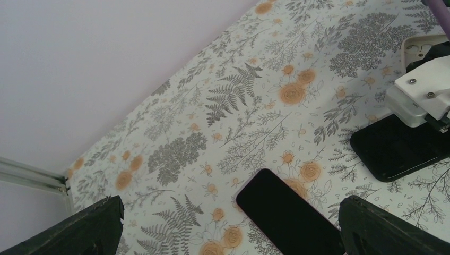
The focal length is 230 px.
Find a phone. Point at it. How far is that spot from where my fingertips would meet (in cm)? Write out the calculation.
Where the fingertips would meet: pixel (230, 210), depth: about 9.5 cm
Phone: pixel (397, 149), depth: about 29.2 cm
Ahead = object depth - fingertip depth = 29.2 - 9.5 = 19.7 cm
Right of the fingertips: about 21.9 cm
Down from the fingertips: about -0.6 cm
Distance = sqrt(ahead^2 + right^2 + down^2) = sqrt(19.7^2 + 21.9^2 + (-0.6)^2) = 29.5 cm
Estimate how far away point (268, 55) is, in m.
0.47
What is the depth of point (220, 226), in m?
0.34
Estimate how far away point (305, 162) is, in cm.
34.0
